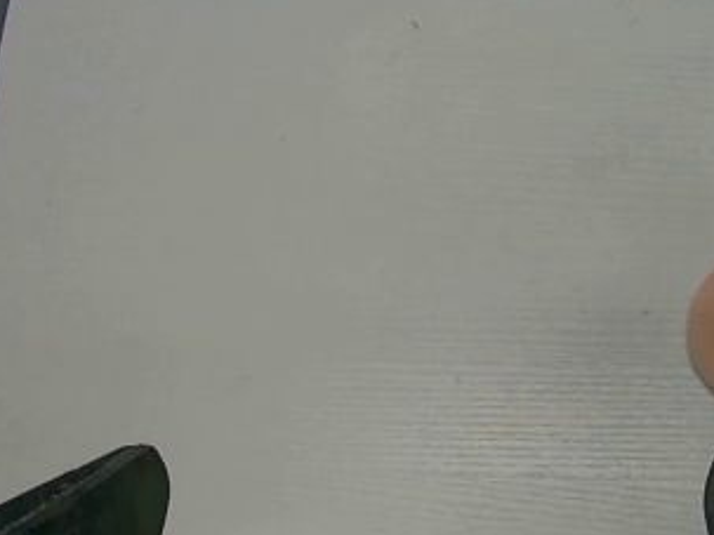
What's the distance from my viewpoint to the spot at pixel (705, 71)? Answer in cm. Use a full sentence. The estimated depth of the spot at pixel (705, 71) from the camera is 35.7 centimetres.
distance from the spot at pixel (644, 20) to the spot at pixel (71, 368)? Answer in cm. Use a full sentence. In the real scene, the spot at pixel (644, 20) and the spot at pixel (71, 368) are separated by 27.2 centimetres, point to point.
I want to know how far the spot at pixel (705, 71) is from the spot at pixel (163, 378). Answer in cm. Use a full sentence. The spot at pixel (163, 378) lies at a distance from the spot at pixel (705, 71) of about 24.7 centimetres.
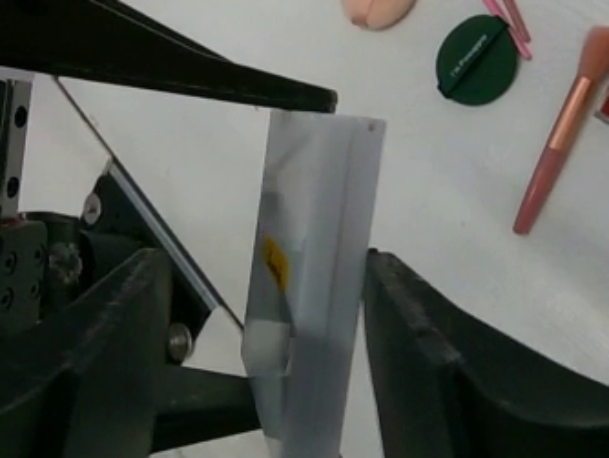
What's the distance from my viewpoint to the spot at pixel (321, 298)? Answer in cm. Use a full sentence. The estimated depth of the spot at pixel (321, 298) from the camera is 14.9 centimetres.
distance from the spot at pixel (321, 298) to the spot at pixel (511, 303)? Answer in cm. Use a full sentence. In the real scene, the spot at pixel (321, 298) and the spot at pixel (511, 303) are separated by 27.9 centimetres, point to point.
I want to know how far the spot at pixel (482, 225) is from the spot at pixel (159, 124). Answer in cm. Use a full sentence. The spot at pixel (159, 124) lies at a distance from the spot at pixel (482, 225) of about 32.1 centimetres.
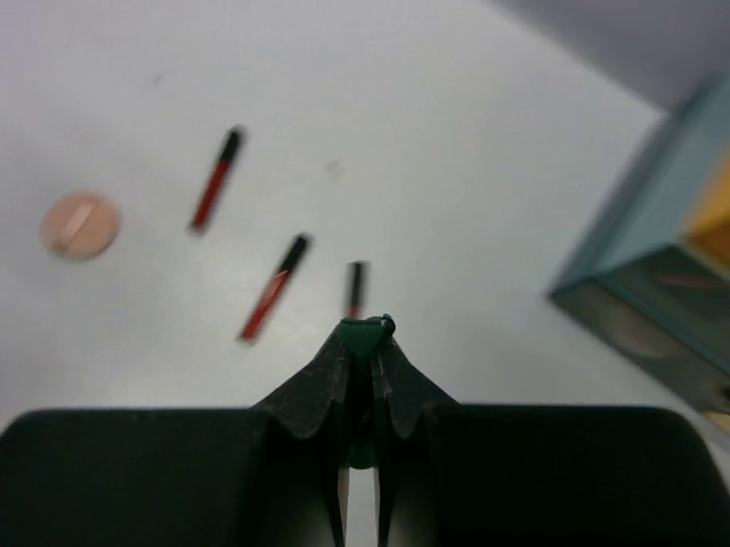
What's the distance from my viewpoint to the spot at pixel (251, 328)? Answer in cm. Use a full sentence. The estimated depth of the spot at pixel (251, 328) from the camera is 36.6 centimetres.
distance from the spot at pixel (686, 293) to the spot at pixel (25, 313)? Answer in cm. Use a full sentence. In the real scene, the spot at pixel (686, 293) and the spot at pixel (25, 313) are separated by 47.9 centimetres, point to point.
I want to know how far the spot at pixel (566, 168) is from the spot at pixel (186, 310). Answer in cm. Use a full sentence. The spot at pixel (186, 310) lies at a distance from the spot at pixel (566, 168) of about 36.7 centimetres.
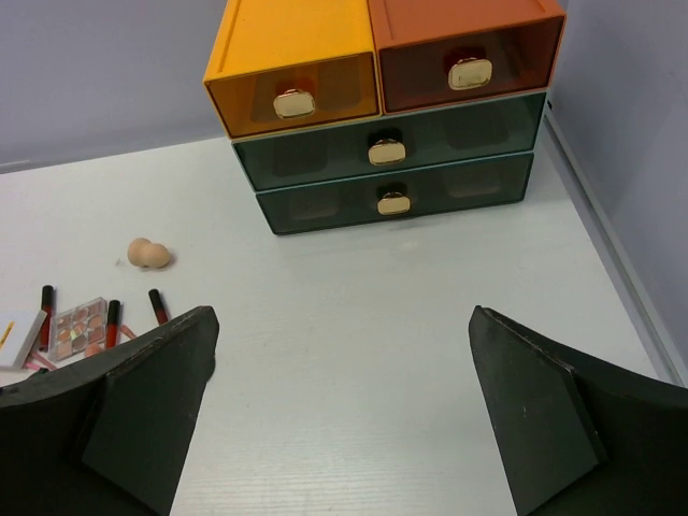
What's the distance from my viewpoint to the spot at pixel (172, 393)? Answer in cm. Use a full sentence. The estimated depth of the spot at pixel (172, 393) from the camera is 11.3 centimetres.
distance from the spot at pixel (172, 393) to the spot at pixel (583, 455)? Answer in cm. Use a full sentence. In the real scene, the spot at pixel (172, 393) and the spot at pixel (583, 455) are separated by 9.7 centimetres, point to point.
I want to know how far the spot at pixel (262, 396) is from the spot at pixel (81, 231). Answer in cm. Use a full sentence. The spot at pixel (81, 231) lies at a distance from the spot at pixel (262, 396) of about 42.3 centimetres.
